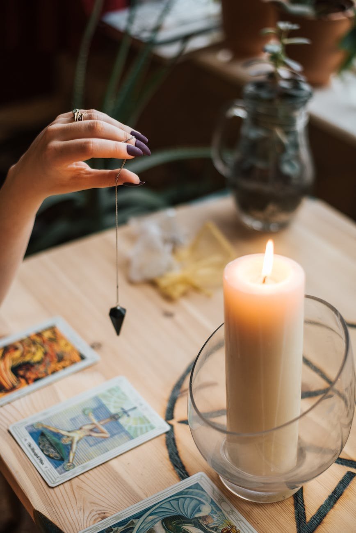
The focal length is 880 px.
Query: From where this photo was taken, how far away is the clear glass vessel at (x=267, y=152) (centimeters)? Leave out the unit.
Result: 115.4
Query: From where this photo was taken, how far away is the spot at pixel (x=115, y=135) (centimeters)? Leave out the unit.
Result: 80.3
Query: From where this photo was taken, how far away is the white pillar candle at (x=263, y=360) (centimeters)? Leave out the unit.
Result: 75.1
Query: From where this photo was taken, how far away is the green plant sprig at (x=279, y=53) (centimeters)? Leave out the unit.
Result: 109.4
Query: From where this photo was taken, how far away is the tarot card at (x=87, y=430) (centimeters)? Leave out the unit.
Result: 89.6
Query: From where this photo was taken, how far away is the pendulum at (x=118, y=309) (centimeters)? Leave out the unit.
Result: 88.7
